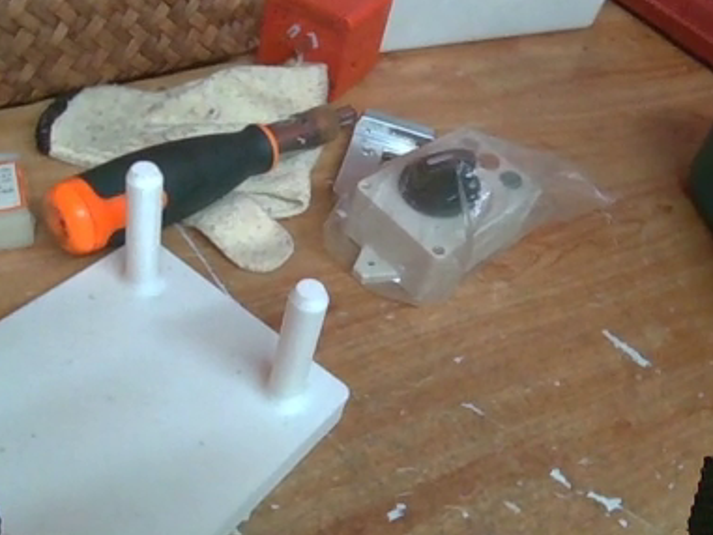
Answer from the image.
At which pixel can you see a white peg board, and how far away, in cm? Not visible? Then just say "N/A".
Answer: (128, 433), 25.9 cm
